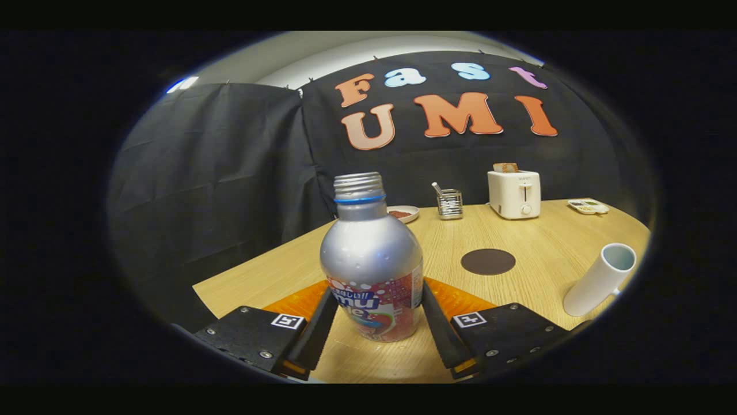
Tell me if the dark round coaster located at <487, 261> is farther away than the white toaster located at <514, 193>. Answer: No
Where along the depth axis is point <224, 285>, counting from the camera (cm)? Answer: I'd estimate 32.1 centimeters.
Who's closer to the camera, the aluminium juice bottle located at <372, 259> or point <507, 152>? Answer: The aluminium juice bottle located at <372, 259> is nearer.
